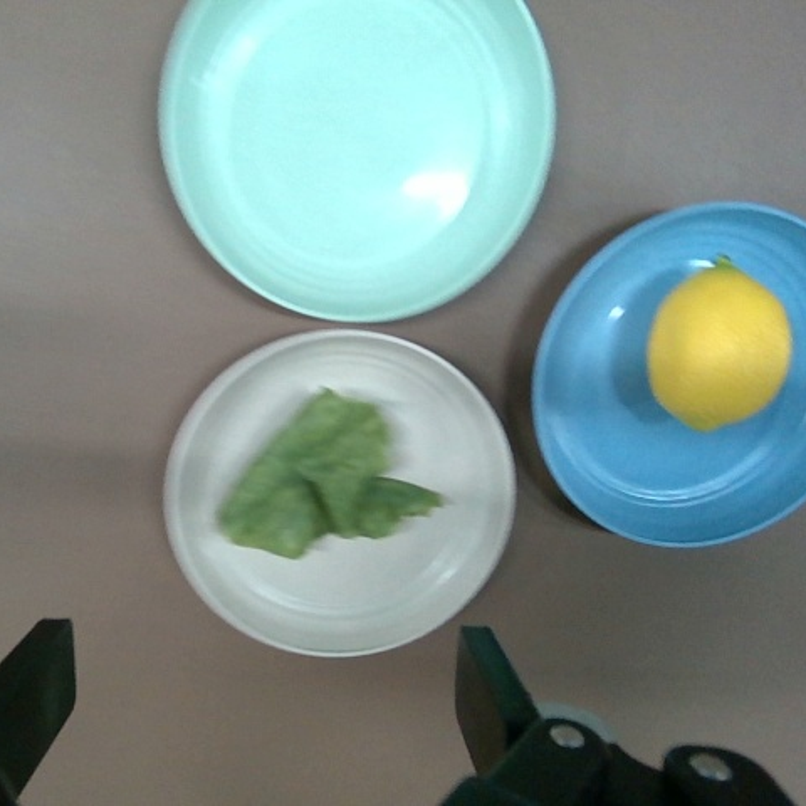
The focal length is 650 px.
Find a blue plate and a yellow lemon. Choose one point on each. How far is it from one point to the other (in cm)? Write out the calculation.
Blue plate: at (659, 482), depth ≈ 39.2 cm
Yellow lemon: at (717, 353), depth ≈ 32.3 cm
Difference across the image ≈ 7.3 cm
Depth difference = 39.2 − 32.3 = 6.9 cm
Straight-line distance = √(difference across the image² + depth difference²) = √(7.3² + 6.9²) = 10.0 cm
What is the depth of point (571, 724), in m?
0.106
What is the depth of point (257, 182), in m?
0.350
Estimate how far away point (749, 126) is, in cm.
35.8
